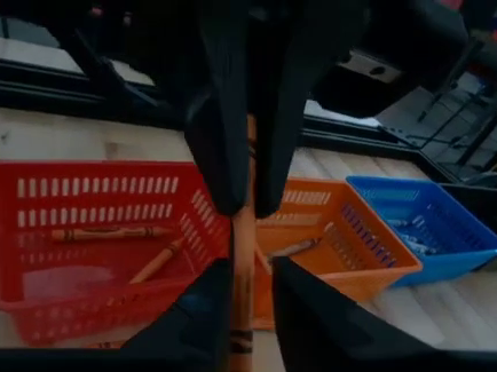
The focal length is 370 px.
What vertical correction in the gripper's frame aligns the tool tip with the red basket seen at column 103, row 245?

0.071 meters down.

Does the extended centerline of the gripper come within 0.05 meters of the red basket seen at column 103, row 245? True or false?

False.

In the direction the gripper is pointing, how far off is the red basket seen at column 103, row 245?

0.158 meters.

